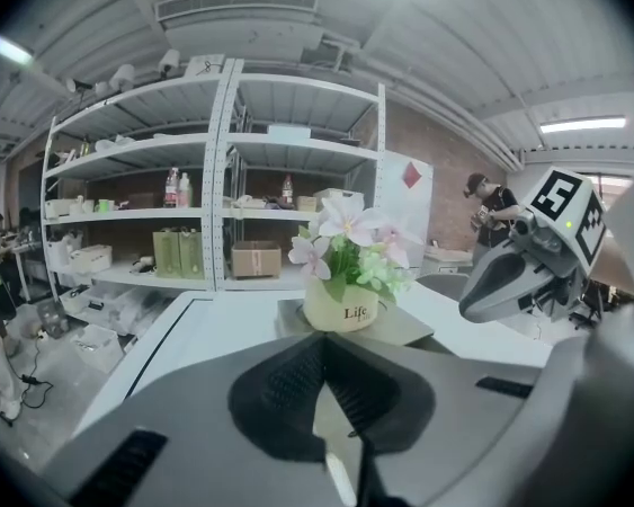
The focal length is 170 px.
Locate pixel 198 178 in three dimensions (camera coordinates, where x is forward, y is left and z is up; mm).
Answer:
(1251, 1043, 657)

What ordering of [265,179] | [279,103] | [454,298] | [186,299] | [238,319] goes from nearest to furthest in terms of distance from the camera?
[238,319]
[186,299]
[454,298]
[279,103]
[265,179]

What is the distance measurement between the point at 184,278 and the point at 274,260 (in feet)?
1.920

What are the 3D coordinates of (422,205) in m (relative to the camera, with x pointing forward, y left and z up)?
(1.172, -0.825, 0.372)

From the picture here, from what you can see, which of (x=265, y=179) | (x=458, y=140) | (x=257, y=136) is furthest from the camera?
(x=458, y=140)

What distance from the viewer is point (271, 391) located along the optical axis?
62 millimetres

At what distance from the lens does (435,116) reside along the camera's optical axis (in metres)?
1.538

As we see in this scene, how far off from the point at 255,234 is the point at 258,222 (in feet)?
0.391

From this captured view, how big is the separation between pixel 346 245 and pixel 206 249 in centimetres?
93.8

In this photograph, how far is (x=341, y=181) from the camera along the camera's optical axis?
156.8cm

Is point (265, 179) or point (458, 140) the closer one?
point (265, 179)

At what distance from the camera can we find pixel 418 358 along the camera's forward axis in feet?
0.198

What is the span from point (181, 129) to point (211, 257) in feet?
4.498

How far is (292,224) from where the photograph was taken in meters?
1.592

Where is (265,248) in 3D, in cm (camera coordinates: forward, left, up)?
(117.9, 36.8, 3.5)

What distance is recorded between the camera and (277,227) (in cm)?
156.1

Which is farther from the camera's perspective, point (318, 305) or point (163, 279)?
point (163, 279)

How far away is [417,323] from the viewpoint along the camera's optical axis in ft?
0.875

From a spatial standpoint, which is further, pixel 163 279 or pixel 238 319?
pixel 163 279

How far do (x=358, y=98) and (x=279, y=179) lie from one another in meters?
0.917

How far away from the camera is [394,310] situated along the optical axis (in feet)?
1.037

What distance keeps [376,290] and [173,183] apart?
1.184 meters

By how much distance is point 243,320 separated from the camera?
0.333m
